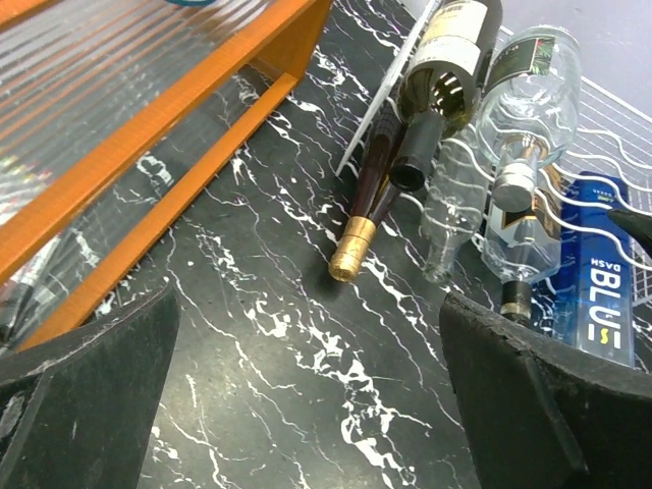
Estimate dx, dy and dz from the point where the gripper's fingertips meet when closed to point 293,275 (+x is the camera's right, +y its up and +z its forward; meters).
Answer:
(-0.025, -0.012, 0.291)

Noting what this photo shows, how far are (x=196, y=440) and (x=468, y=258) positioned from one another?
14.21 inches

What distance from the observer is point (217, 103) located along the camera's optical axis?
0.510m

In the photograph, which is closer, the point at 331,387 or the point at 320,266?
the point at 331,387

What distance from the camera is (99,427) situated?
9.5cm

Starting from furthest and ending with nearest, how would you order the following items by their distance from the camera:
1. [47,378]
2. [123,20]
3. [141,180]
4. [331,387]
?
[141,180], [331,387], [123,20], [47,378]

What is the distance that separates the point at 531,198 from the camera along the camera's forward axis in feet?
1.213

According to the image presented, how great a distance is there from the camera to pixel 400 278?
485mm

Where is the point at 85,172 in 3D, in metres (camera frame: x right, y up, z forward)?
(-0.136, 0.040, 0.243)

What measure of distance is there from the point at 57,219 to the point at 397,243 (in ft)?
1.174

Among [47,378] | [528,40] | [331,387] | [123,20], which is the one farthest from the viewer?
[528,40]

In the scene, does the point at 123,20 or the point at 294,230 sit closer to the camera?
the point at 123,20

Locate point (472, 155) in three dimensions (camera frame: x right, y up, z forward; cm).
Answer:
(14.4, 8.8, 43.9)

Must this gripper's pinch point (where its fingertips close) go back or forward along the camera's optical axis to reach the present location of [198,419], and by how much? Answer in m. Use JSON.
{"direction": "forward", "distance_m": 0.198}

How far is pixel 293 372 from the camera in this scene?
393mm

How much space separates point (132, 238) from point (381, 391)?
26.4 centimetres

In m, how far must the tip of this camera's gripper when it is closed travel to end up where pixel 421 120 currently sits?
0.272

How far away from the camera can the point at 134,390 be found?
11.4cm

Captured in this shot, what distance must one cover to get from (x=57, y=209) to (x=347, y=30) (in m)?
0.566

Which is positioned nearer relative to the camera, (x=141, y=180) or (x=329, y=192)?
(x=141, y=180)

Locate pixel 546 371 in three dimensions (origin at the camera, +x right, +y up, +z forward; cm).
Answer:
(4.2, -2.4, 8.4)

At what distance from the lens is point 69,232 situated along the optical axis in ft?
1.215

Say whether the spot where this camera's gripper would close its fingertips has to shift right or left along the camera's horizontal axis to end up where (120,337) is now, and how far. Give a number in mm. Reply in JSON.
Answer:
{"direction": "left", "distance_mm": 43}

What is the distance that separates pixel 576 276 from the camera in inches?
19.77

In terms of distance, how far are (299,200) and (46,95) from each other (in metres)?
0.266

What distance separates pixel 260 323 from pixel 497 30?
0.395m

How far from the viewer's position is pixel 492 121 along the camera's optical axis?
0.419m
